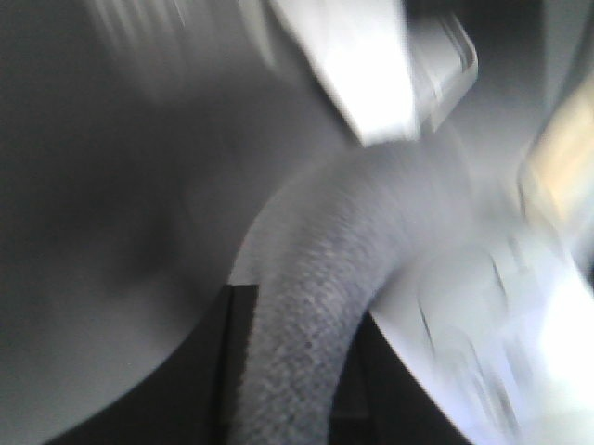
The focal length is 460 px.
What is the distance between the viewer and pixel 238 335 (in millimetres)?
90

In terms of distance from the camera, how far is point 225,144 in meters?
0.362

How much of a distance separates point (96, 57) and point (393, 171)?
0.937ft

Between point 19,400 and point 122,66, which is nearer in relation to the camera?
point 19,400

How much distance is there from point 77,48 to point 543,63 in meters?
0.473

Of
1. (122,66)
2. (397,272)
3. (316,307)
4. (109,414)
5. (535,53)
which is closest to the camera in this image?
(109,414)

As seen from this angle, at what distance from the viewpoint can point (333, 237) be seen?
0.342 ft

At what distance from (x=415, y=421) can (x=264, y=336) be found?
0.098 ft

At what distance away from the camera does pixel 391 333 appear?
16.6 centimetres

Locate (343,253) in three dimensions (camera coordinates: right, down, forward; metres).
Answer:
(0.013, 0.011, 0.102)

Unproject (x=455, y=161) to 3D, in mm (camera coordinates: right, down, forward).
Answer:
(160, -39, 438)

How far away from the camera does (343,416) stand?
73 mm

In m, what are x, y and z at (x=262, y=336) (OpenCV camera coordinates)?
(-0.005, 0.025, 0.086)

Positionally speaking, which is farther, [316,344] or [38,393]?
[38,393]

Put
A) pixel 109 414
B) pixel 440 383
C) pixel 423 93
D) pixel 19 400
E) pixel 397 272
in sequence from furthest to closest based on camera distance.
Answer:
pixel 423 93 → pixel 19 400 → pixel 440 383 → pixel 397 272 → pixel 109 414

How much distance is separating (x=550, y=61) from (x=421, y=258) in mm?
485

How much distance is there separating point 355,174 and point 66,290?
0.254m

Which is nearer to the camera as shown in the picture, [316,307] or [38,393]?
[316,307]

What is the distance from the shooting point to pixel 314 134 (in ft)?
1.284

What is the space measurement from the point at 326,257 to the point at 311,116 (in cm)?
30.6

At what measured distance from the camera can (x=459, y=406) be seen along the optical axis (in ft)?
0.588

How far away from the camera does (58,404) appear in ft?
0.964

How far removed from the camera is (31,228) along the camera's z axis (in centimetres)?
30.4
